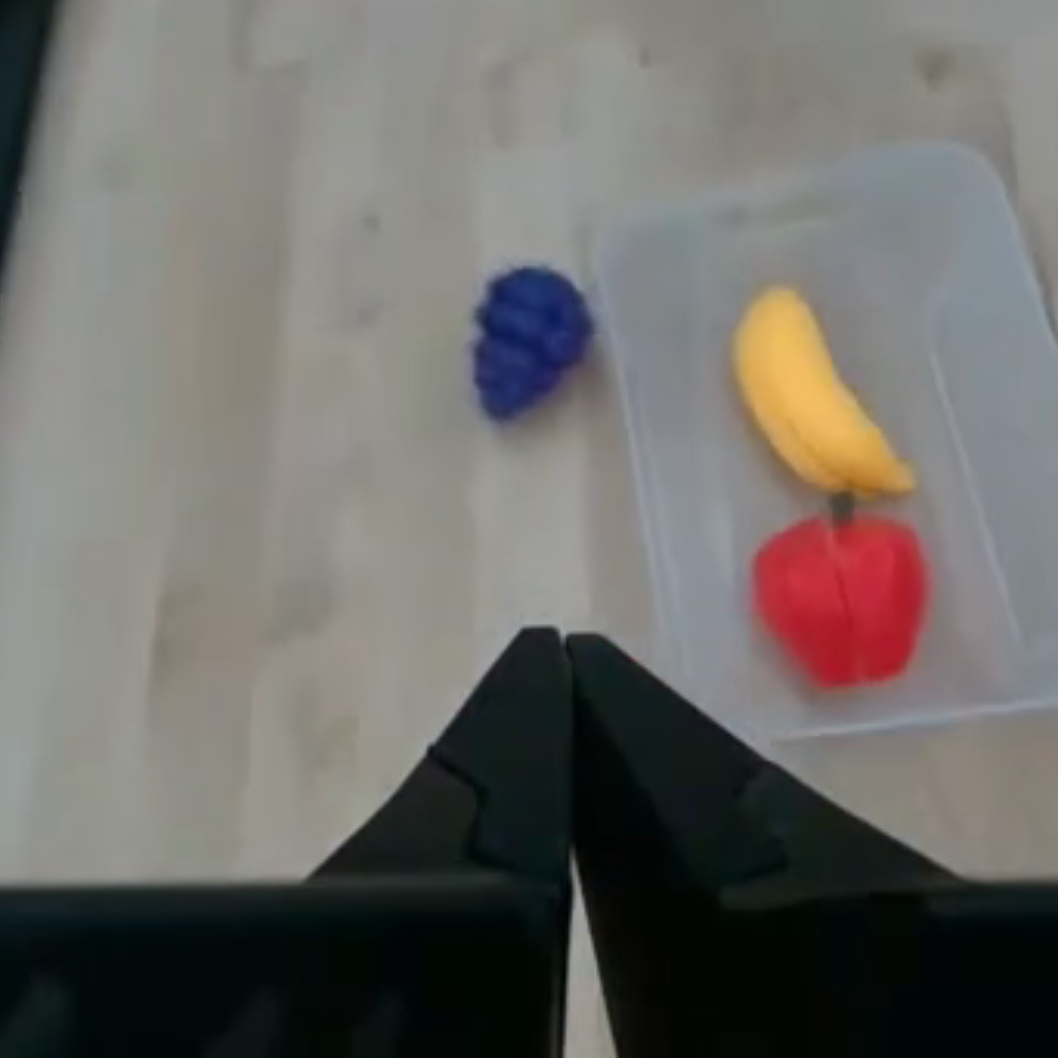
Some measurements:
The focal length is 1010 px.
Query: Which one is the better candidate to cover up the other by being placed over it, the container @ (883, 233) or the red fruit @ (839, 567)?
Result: The container.
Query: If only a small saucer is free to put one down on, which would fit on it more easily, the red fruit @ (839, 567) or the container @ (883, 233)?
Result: The red fruit.
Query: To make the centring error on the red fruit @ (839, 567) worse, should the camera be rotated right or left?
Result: Left.
